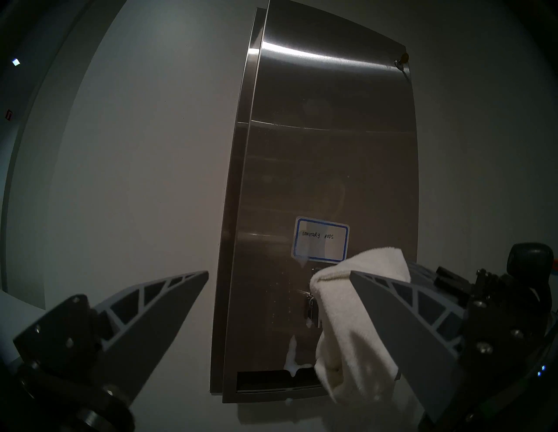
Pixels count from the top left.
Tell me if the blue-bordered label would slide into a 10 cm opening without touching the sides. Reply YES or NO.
YES.
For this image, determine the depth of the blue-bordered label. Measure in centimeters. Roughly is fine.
Close to 30 cm.
